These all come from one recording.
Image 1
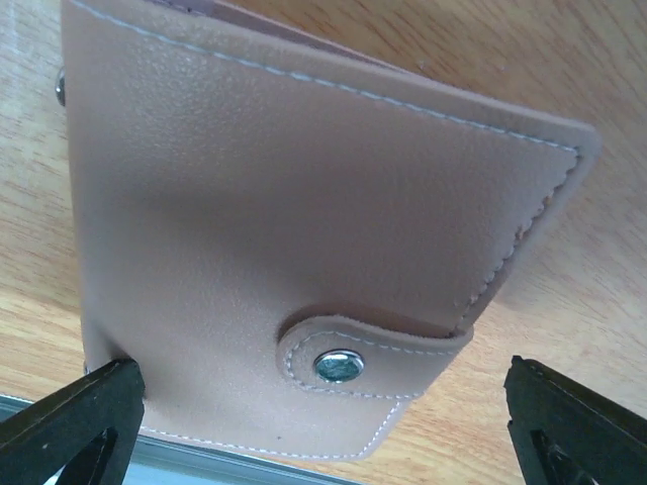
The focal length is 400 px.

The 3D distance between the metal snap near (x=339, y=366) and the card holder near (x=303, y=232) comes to 3.1 cm.
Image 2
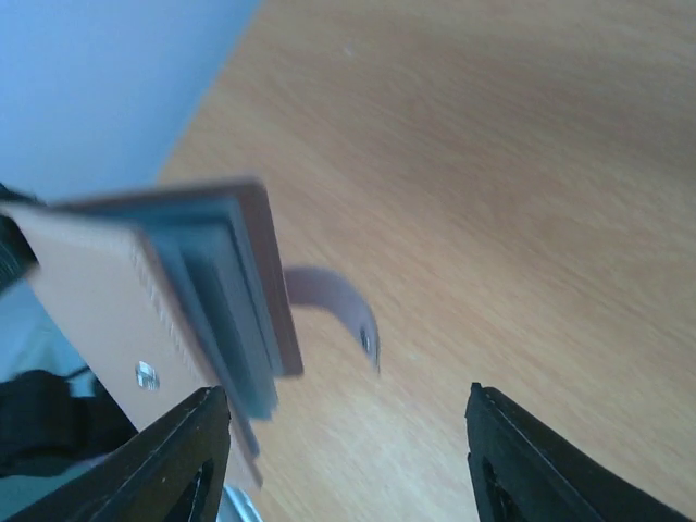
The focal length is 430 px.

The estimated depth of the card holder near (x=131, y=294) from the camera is 10.5 cm.
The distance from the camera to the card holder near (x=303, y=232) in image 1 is 6.4 cm.
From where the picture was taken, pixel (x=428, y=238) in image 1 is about 6.5 cm away.
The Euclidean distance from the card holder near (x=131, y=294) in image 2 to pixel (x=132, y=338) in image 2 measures 2.4 cm.
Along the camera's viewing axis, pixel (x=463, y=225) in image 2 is 33.0 cm out.
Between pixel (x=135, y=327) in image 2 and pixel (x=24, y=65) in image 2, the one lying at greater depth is pixel (x=24, y=65) in image 2.
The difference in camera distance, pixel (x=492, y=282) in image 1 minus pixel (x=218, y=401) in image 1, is -2.2 cm.
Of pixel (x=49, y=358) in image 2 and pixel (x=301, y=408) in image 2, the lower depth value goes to pixel (x=301, y=408) in image 2.
